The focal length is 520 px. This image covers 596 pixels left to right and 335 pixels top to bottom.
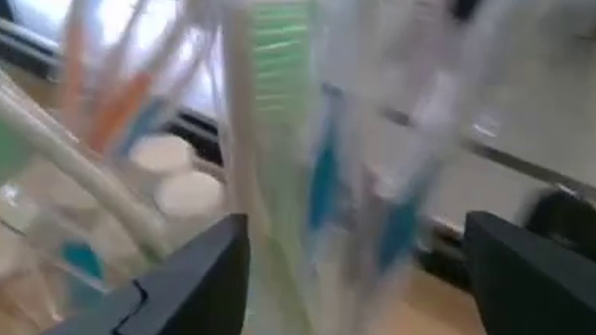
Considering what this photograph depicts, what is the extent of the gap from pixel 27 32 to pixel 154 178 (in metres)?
0.318

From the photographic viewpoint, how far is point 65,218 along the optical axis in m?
0.171

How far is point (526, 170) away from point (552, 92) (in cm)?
54.4

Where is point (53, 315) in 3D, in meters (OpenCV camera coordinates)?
(-0.114, 0.069, 0.247)

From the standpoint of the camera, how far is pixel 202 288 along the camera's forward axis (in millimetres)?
74

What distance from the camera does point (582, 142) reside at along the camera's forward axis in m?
1.736

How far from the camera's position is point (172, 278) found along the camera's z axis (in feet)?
0.248

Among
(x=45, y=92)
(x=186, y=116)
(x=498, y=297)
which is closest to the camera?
(x=498, y=297)

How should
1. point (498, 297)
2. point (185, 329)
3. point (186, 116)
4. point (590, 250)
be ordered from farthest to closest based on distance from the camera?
point (186, 116), point (590, 250), point (498, 297), point (185, 329)

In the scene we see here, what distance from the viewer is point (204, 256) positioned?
0.083m

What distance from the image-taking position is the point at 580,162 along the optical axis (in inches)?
65.02

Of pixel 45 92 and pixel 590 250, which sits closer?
pixel 590 250

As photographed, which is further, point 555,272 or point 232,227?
point 232,227

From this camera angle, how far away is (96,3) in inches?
8.00

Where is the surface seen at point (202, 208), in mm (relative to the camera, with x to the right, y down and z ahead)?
(-31, 13, 169)

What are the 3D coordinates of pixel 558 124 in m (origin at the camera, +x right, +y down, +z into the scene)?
(0.944, -0.155, 1.819)

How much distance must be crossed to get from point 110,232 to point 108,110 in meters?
0.055

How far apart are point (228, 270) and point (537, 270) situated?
49 mm

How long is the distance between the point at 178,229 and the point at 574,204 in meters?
0.214

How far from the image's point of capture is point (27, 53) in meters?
0.400

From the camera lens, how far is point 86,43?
20.8 cm
